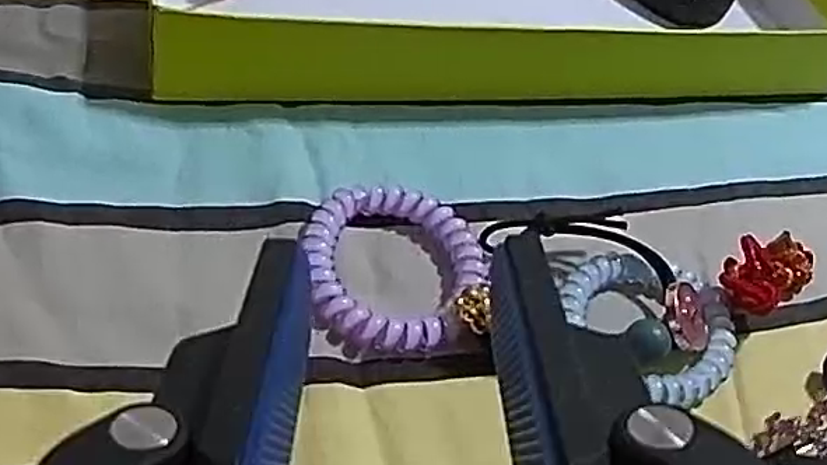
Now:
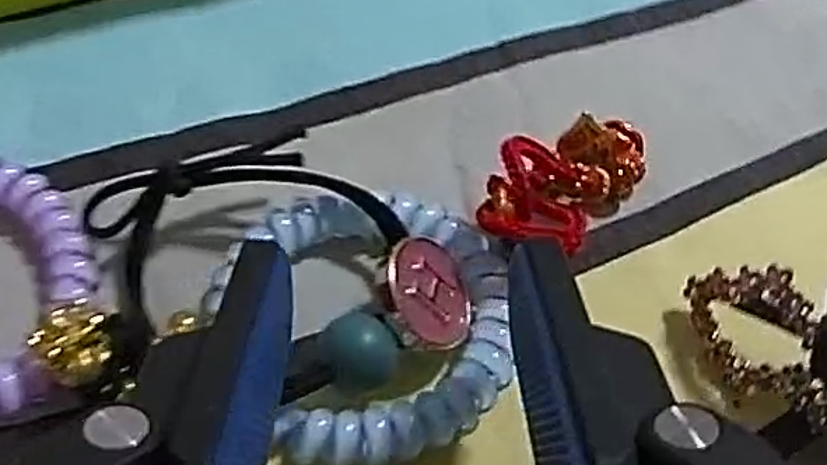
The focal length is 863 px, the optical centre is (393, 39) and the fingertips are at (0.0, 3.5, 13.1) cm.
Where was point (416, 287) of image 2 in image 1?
[683, 313]
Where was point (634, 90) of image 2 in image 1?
[808, 228]
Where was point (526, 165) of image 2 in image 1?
[751, 255]
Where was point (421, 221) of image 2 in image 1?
[684, 278]
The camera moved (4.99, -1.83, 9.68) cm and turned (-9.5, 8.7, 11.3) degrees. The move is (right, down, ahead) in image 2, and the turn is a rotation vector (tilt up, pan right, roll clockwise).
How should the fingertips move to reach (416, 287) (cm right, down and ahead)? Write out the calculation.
Match in image 1: (683, 313)
Lens distortion: too large to triangulate
Depth by eye ≈ 13.8 cm
Right of the camera = (x − centre x) × depth / focal length = (416 − 393) × 13.8 / 863 = 0.4 cm
Down from the camera = (y − centre y) × depth / focal length = (287 − 39) × 13.8 / 863 = 4.0 cm
From the fingertips = (right, down, depth) − fingertips = (0.4, 4.0, 13.8) − (0.0, 3.5, 13.1) = (0.4, 0.5, 0.7) cm
Would closing now pinch that exact spot? maybe
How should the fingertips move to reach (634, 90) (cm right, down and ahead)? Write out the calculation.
Match in image 1: (808, 228)
Lens distortion: too large to triangulate
Depth by eye ≈ 19.5 cm
Right of the camera ≈ 5.6 cm
Down from the camera ≈ 1.2 cm
From the fingertips = (right, down, depth) − fingertips = (5.6, 1.2, 19.5) − (0.0, 3.5, 13.1) = (5.6, -2.3, 6.4) cm
Would closing now pinch that exact spot? no
